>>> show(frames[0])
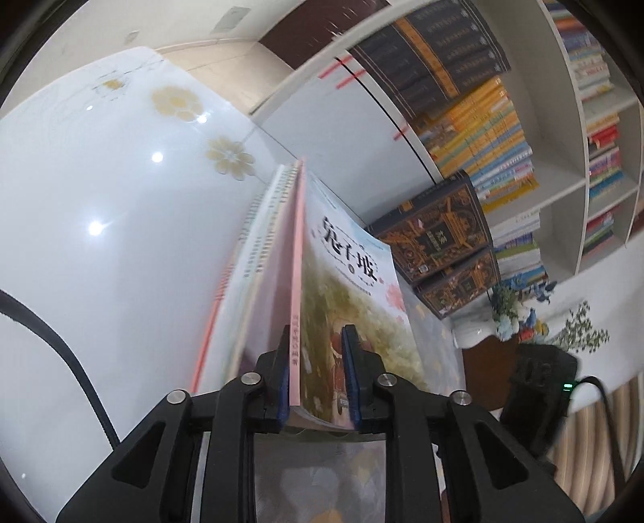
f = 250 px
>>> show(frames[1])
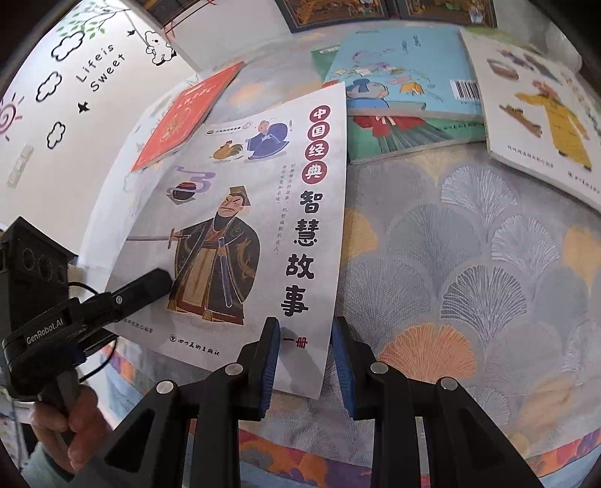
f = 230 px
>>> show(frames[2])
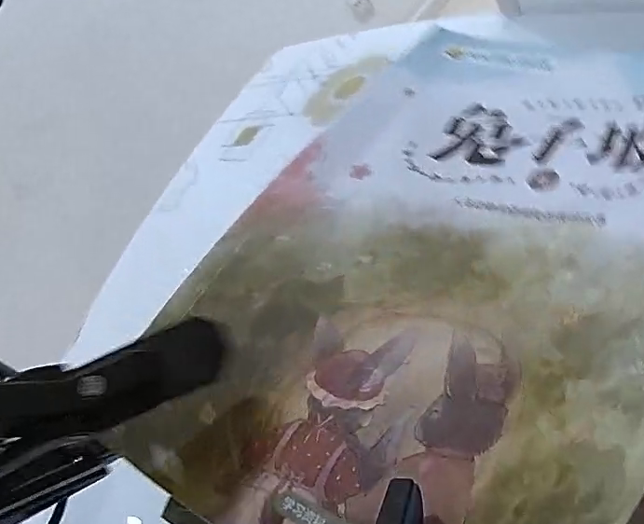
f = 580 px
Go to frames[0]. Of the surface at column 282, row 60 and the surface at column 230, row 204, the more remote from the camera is the surface at column 282, row 60.
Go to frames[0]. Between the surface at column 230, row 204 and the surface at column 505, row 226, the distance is 0.664 metres.
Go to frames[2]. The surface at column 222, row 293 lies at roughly 0.190 metres from the camera.
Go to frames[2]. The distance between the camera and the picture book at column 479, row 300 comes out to 0.149 metres.
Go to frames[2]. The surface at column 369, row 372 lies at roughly 0.149 metres from the camera.
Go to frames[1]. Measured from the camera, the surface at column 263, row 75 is 0.234 metres away.
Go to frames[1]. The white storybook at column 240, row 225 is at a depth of 0.160 metres.
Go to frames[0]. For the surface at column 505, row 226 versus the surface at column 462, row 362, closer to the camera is the surface at column 505, row 226.
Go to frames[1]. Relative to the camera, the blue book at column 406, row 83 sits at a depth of 0.133 metres.
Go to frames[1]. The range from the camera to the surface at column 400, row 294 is 0.114 metres.
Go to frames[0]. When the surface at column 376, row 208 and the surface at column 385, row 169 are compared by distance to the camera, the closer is the surface at column 385, row 169.
